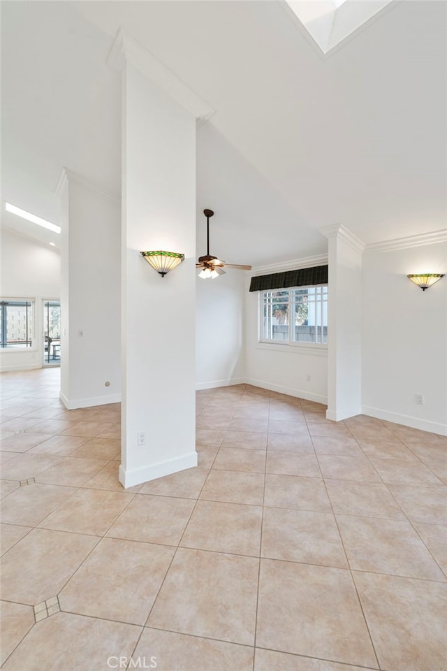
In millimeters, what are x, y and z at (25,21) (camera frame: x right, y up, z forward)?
(-1512, 2398, 2270)

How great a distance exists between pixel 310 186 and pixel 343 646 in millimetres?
3626

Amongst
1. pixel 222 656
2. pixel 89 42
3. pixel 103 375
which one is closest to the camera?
pixel 222 656

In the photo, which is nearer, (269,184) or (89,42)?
(89,42)

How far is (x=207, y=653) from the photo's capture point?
3.96ft

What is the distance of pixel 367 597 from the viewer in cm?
147

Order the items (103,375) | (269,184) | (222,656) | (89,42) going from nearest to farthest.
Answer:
(222,656), (89,42), (269,184), (103,375)

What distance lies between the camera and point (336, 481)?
2510mm

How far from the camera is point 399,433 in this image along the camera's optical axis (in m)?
3.57

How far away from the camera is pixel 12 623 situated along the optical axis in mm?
1322

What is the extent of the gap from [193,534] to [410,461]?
222 cm

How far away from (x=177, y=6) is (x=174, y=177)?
1028 millimetres

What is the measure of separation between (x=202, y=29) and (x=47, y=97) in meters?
1.86

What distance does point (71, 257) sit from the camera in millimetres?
4438

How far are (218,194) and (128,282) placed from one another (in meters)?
2.15

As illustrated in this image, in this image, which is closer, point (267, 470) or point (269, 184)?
point (267, 470)

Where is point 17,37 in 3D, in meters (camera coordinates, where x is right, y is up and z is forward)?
(-1.66, 2.41, 2.40)

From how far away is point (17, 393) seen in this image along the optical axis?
5.34 metres

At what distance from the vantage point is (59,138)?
3.59 metres

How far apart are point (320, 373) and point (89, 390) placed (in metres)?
3.75

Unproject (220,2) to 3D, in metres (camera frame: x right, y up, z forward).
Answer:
(-0.02, 2.14, 1.91)

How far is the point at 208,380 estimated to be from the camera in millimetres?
5969

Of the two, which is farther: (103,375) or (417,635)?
(103,375)
